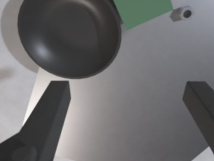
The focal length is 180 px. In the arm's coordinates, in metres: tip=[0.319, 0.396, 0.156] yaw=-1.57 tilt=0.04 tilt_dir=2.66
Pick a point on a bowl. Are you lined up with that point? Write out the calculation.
Bowl: at (69, 28)
Going straight down, the gripper lands at: (119, 28)
Offset right in the image: about -0.055 m
Offset up in the image: about -0.007 m
Image right, in the arm's axes = (cos(yaw), sin(yaw)) = (cos(-1.57), sin(-1.57)) = (0.001, -1.000)
Image up, in the arm's axes = (-sin(yaw), cos(yaw)) = (1.000, 0.001)
Move = offset right * image right + offset up * image up = -0.055 * (0.001, -1.000) + (-0.007) * (1.000, 0.001) = (-0.007, 0.055) m
Goal = tip + move = (0.319, 0.396) + (-0.007, 0.055) = (0.312, 0.451) m
Length of the move = sqrt((-0.007)^2 + 0.055^2) = 0.055 m
Lined up (within 0.02 m)? 0.055 >= 0.02, so no
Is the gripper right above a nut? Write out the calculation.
Nut: at (189, 15)
Going straight down, the gripper lands at: (119, 28)
Offset right in the image: about 0.072 m
Offset up in the image: about 0.008 m
Image right, in the arm's axes = (cos(yaw), sin(yaw)) = (cos(-1.57), sin(-1.57)) = (0.001, -1.000)
Image up, in the arm's axes = (-sin(yaw), cos(yaw)) = (1.000, 0.001)
Move = offset right * image right + offset up * image up = 0.072 * (0.001, -1.000) + 0.008 * (1.000, 0.001) = (0.008, -0.072) m
Goal = tip + move = (0.319, 0.396) + (0.008, -0.072) = (0.327, 0.324) m
Length of the move = sqrt(0.008^2 + (-0.072)^2) = 0.072 m
Lined up (within 0.02 m)? 0.072 >= 0.02, so no
